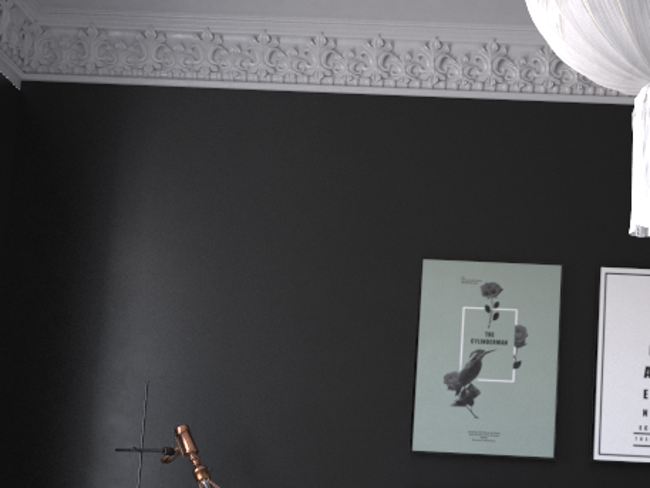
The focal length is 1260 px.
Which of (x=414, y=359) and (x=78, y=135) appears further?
(x=78, y=135)

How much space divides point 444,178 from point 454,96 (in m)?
0.47

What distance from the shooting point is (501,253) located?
22.7 ft

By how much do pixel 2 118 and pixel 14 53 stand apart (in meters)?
0.36

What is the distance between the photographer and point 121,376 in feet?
23.1

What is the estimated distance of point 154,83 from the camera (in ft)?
24.2

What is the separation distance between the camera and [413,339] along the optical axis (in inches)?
270

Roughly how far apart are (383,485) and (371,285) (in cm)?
110

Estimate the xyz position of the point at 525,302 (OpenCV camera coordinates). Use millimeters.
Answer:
(1084, 312, 6778)

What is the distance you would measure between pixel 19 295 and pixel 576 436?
10.4ft

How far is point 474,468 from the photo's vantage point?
262 inches

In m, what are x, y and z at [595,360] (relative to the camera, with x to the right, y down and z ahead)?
(1.45, 0.62, 6.64)

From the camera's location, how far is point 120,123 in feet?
24.2

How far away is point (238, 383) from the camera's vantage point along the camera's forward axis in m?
6.93

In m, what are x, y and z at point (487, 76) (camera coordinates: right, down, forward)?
(0.90, -0.93, 7.10)

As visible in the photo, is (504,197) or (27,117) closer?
(504,197)

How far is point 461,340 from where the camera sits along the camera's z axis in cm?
678

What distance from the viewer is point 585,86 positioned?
7.02 metres

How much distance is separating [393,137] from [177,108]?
1234 mm

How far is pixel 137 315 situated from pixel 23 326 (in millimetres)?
634
